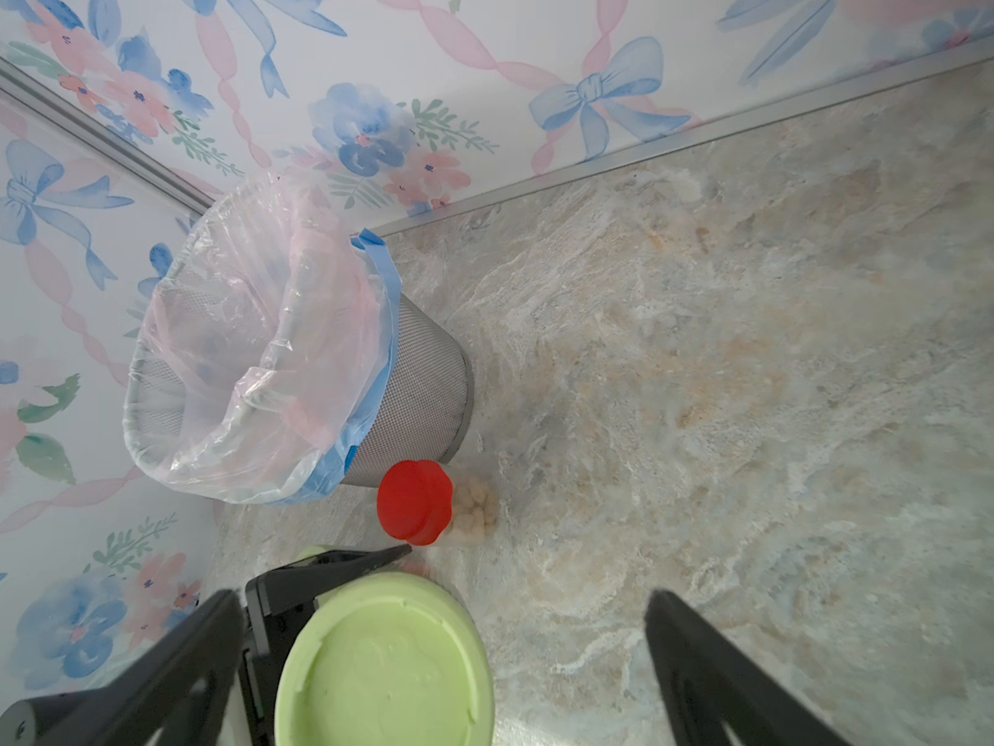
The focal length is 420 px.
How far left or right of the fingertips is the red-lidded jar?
left 1.4 cm
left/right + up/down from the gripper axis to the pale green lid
left 2.4 cm; down 7.2 cm
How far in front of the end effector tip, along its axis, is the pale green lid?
about 2.6 cm
